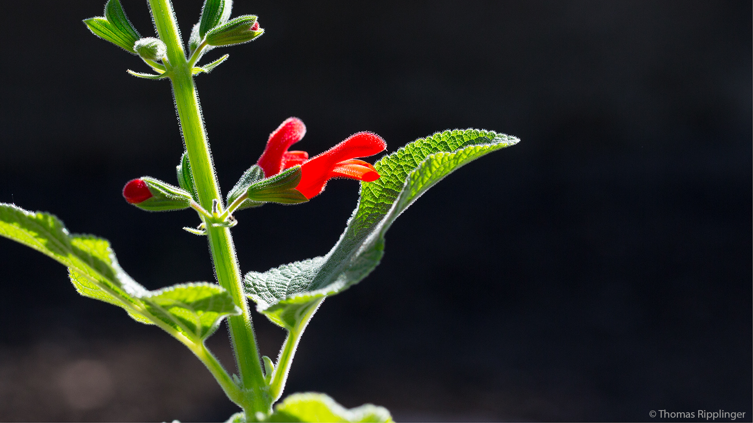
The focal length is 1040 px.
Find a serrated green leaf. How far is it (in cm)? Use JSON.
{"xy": [97, 269], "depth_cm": 19.7}
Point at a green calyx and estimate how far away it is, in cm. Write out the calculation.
Pixel: (278, 188)
Opposite edges: (246, 194), (300, 180)
Size in pixels = √((300 - 246)² + (194 - 180)²) = 56 px
Physical size ≈ 1.2 cm
Depth = focal length × physical size / size in pixels = 1040 × 1.2 / 56 = 22.3 cm
